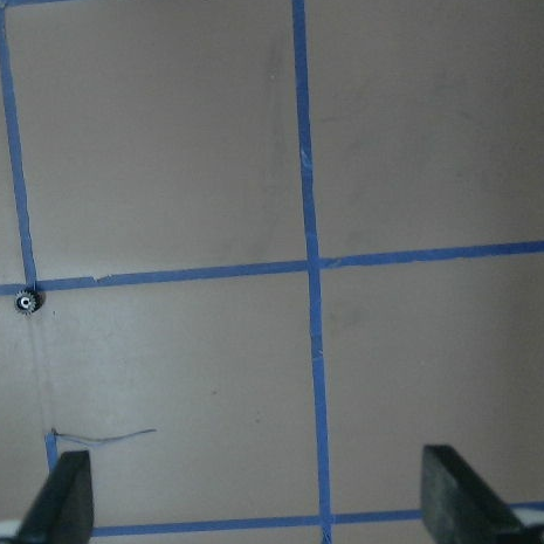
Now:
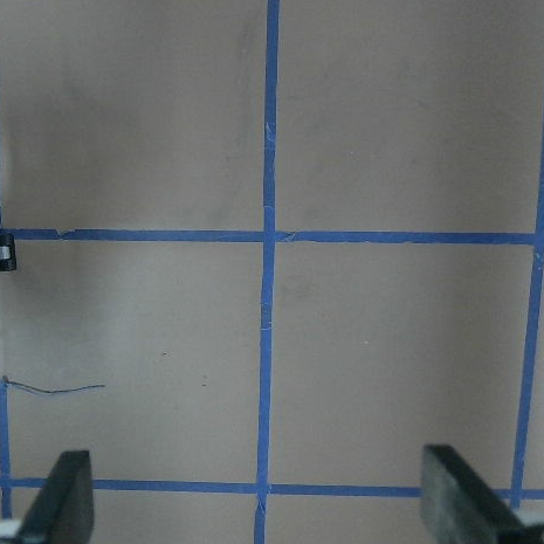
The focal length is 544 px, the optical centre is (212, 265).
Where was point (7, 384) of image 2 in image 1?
[56, 436]
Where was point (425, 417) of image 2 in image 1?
[489, 434]
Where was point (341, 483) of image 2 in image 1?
[406, 508]
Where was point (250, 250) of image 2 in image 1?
[295, 280]
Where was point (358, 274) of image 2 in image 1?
[409, 295]
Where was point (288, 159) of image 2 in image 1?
[327, 183]
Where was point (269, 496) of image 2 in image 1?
[334, 526]
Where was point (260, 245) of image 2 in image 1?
[304, 274]
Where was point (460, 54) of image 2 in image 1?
[501, 57]
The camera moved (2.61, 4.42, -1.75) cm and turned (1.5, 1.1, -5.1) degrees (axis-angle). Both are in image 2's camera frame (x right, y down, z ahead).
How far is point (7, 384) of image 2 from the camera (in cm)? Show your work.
Match in image 1: (56, 436)
Lens distortion: small
Without the rotation = (56, 436) rotated by (-1.5, -1.1, 5.1) degrees = (28, 438)
Parallax in y = 438 - 384 = 54 px
Pixels from centre = 438 - 265 = 173 px
Depth = (focal length * move down - pixels from centre * move ahead) / parallax = (544 * 4.42 - 173 * (-1.75)) / 54 = (2404.48 - (-302.75)) / 54 = 2707.23 / 54 = 50.1 cm
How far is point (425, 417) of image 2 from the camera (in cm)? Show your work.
Match in image 1: (489, 434)
Lens distortion: small
Without the rotation = (489, 434) rotated by (-1.5, -1.1, 5.1) degrees = (462, 472)
Parallax in y = 472 - 417 = 55 px
Pixels from centre = 472 - 265 = 207 px
Depth = (focal length * move down - pixels from centre * move ahead) / parallax = (544 * 4.42 - 207 * (-1.75)) / 55 = (2404.48 - (-362.25)) / 55 = 2766.73 / 55 = 50.3 cm
